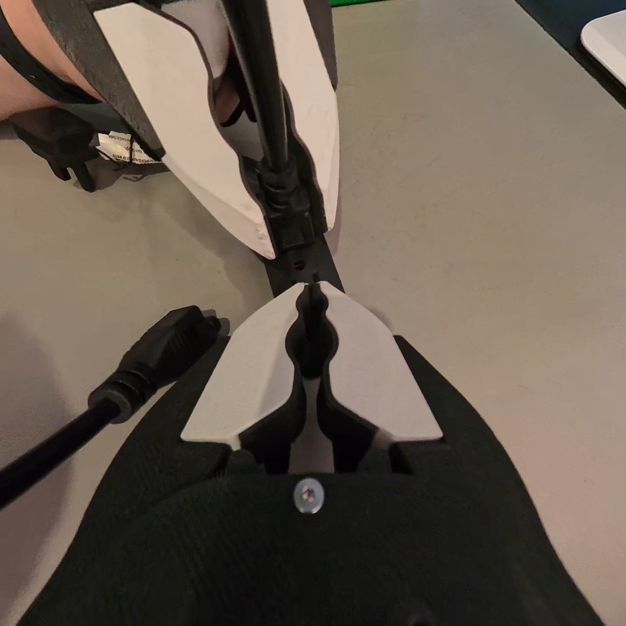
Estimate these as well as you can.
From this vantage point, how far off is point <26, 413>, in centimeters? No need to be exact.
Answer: I'd say 15 cm.
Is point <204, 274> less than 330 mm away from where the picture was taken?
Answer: Yes
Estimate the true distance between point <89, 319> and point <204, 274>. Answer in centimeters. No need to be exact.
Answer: Roughly 8 cm in a straight line.
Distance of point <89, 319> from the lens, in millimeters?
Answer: The depth is 169 mm.
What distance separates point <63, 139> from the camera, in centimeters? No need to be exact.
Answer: The camera is 16 cm from point <63, 139>.
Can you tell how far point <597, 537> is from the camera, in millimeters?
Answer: About 126 mm from the camera.
